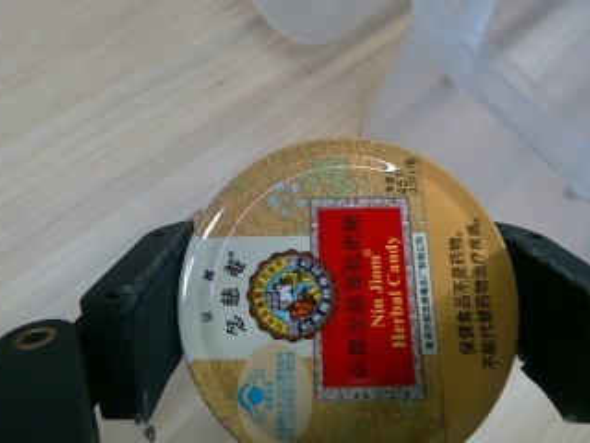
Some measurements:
(1) distance from camera to the round gold candy tin at <354, 229>?
Solution: about 3.2 inches
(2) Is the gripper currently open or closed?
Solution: The gripper is partly open, with its jaws on either side of a round tin.
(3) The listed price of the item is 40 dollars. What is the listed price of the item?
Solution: The listed price of the item is 40 dollars.
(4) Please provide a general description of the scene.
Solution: A round, mostly gold tin of Nin Jiom Herbal Candy is positioned between two dark gripper jaws. Beneath it is a pale surface with a wood-grain pattern. Translucent plastic containers are partly visible toward the top of the view.
(5) How far away does the spot at pixel <493, 240> sit from the point where this was shot?
Solution: about 3.2 inches
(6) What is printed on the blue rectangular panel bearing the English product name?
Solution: The panel is red, not blue.
